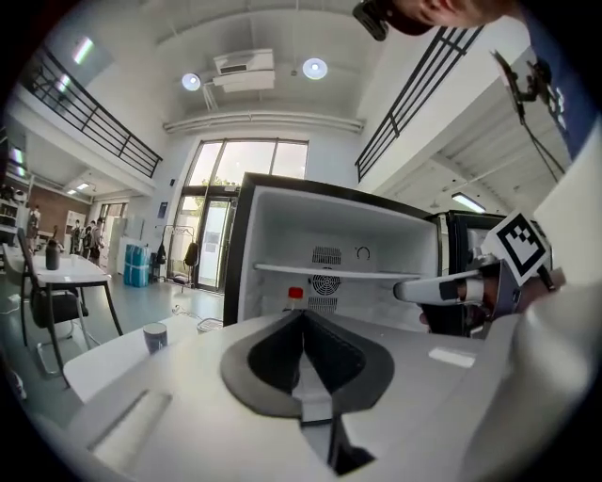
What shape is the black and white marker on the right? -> The marker is square, tilted so it looks like a diamond.
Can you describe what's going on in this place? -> A gripper is facing a small open fridge with a white interior in a bright, high-ceilinged room, and another gripper-like device with a black and white marker is held at the right. Behind the fridge are tall windows and a glass door, with a white table, a dark chair and several people off to the left. Black railings run along the upper level on both sides.
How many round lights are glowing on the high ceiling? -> There are two round lights glowing on the high ceiling.
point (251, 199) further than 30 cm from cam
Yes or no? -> No
